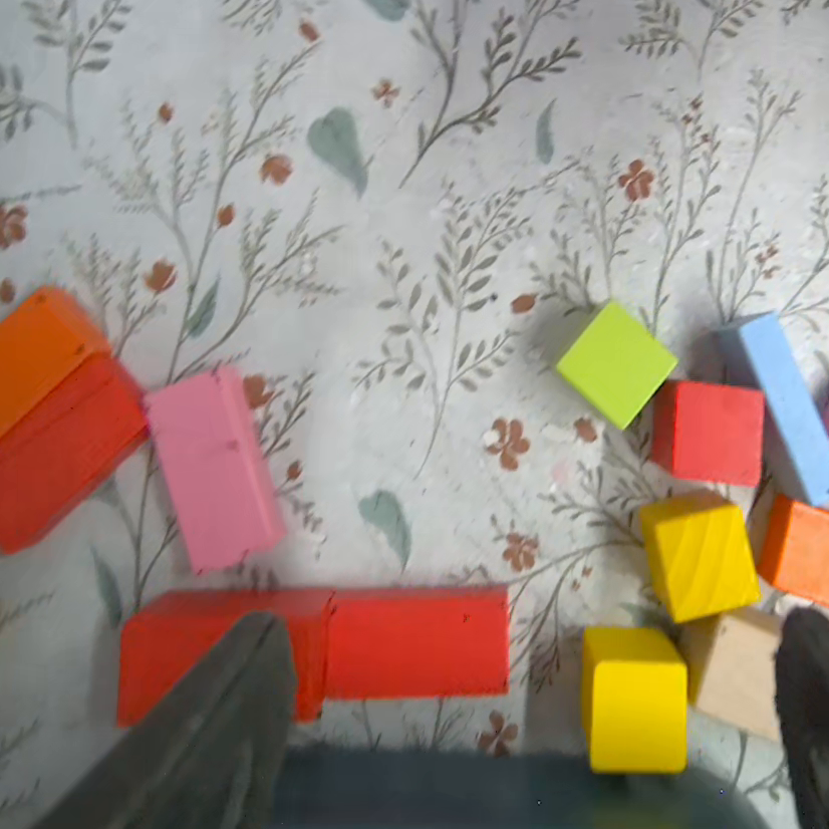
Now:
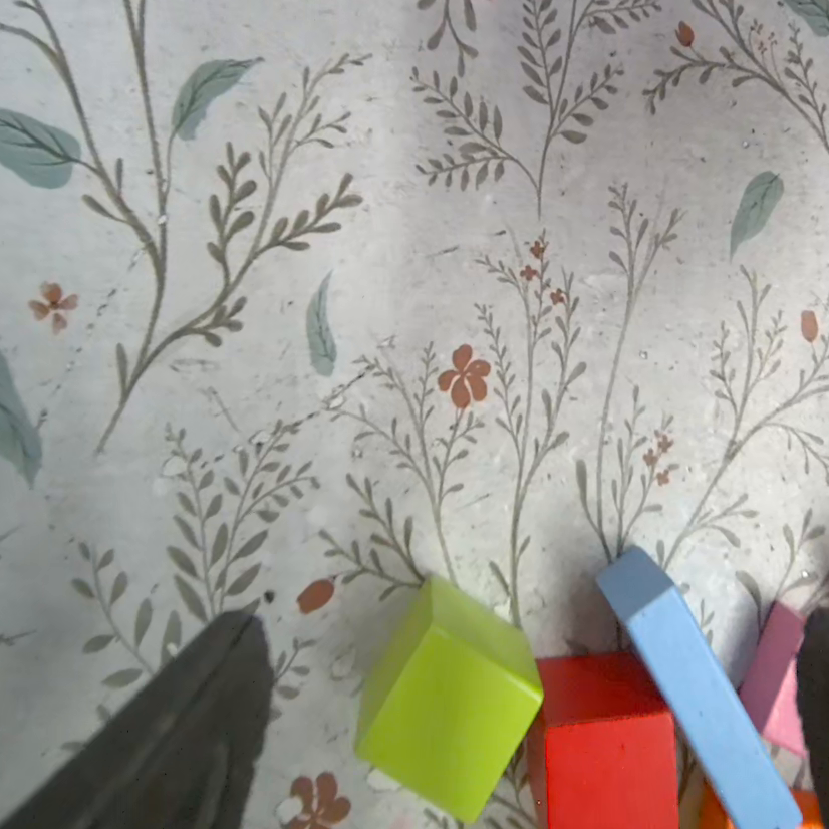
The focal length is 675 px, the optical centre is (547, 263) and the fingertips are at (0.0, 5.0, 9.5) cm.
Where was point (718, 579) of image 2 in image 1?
[801, 353]
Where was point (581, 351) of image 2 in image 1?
[718, 177]
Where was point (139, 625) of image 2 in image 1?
[412, 298]
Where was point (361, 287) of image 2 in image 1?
[574, 111]
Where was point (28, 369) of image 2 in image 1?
[366, 129]
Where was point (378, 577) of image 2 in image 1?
[564, 300]
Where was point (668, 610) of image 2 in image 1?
[767, 336]
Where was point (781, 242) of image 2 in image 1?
out of view
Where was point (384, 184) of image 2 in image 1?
[596, 47]
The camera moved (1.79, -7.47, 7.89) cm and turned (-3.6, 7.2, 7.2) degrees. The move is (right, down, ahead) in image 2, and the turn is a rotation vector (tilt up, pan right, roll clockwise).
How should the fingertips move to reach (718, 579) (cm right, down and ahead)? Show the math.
In image 1: (801, 353)
Lens distortion: small
Without the rotation = (801, 353) rotated by (3.6, -7.2, -7.2) degrees = (713, 282)
Shift in y = 282 - 579 = -297 px
Pixels from centre = 282 - 263 = 19 px
Depth = (focal length * move down - pixels from centre * move ahead) / shift = (675 * (-7.47) - 19 * 7.89) / (-297) = (-5042.25 - 149.91) / (-297) = -5192.16 / (-297) = 17.5 cm
Right of the camera ~ 4.5 cm
Down from the camera ~ 7.7 cm
From the fingertips = (right, down, depth) - fingertips = (4.5, 7.7, 17.5) - (0.0, 5.0, 9.5) = (4.5, 2.7, 8.0) cm
Would closing now pinch that exact spot? no
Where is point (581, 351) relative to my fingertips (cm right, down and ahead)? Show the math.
In image 1: (718, 177)
Lens distortion: small
Without the rotation = (718, 177) rotated by (3.6, -7.2, -7.2) degrees = (617, 121)
Shift in y = 121 - 351 = -230 px
Pixels from centre = 121 - 263 = -142 px
Depth = (focal length * move down - pixels from centre * move ahead) / shift = (675 * (-7.47) - (-142) * 7.89) / (-230) = (-5042.25 - (-1120.38)) / (-230) = -3921.87 / (-230) = 17.1 cm
Right of the camera = (x - centre x) * depth / focal length = (581 - 547) * 17.1 / 675 = 0.9 cm
Down from the camera = (y - centre y) * depth / focal length = (351 - 263) * 17.1 / 675 = 2.2 cm
From the fingertips = (right, down, depth) - fingertips = (0.9, 2.2, 17.1) - (0.0, 5.0, 9.5) = (0.9, -2.8, 7.6) cm
Would closing now pinch that exact spot? no
